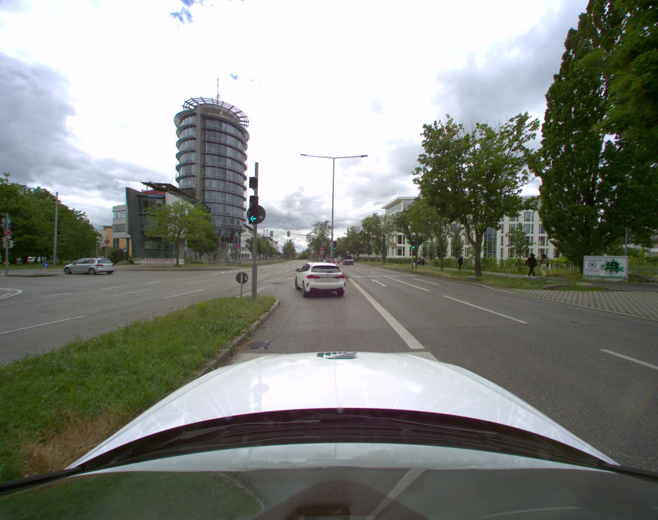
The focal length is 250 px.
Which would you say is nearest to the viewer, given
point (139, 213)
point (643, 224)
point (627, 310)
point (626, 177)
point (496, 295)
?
point (627, 310)

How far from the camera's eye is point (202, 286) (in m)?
15.4

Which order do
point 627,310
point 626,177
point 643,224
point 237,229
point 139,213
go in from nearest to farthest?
point 627,310 → point 626,177 → point 643,224 → point 139,213 → point 237,229

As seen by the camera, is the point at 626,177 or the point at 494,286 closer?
the point at 494,286

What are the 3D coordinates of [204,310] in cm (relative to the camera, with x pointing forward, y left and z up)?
(593, 310, -122)

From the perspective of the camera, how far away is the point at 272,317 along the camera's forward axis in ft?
22.3

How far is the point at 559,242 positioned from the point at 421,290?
13949mm

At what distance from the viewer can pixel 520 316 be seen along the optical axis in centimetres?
656

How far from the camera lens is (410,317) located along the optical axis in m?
6.66

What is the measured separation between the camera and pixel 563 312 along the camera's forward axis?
6.99 meters

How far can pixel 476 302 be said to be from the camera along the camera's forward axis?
28.3 ft

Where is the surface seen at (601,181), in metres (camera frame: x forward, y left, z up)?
(14.52, -15.81, 4.47)

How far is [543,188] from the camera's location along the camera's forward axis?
14.9m

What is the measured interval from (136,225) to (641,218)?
67.7 meters

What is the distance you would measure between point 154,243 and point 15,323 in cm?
6369

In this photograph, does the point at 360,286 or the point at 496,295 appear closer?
the point at 496,295

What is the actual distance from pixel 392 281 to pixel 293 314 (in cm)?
1105

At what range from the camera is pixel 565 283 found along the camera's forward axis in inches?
455

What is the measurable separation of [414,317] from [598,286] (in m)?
11.3

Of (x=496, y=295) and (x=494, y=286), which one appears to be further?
(x=494, y=286)

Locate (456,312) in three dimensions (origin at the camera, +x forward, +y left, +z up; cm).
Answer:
(715, -355, -154)

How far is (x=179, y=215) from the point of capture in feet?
119

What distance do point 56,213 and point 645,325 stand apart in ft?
198
